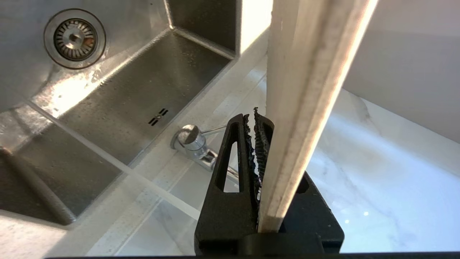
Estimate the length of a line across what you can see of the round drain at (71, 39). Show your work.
Actual span ≈ 11.2 cm
Edge pixels: (44, 39), (105, 39)
Span in the image = 105 - 44 = 61 px
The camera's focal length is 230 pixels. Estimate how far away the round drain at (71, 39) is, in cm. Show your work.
Depth = focal length · actual span / span in the image = 230 · 11.2 / 61 = 42.2 cm
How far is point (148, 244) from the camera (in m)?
0.469
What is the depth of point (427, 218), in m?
0.502
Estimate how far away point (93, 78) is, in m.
0.515
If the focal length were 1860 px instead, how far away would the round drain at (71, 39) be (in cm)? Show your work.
Depth = focal length · actual span / span in the image = 1860 · 11.2 / 61 = 341.5 cm
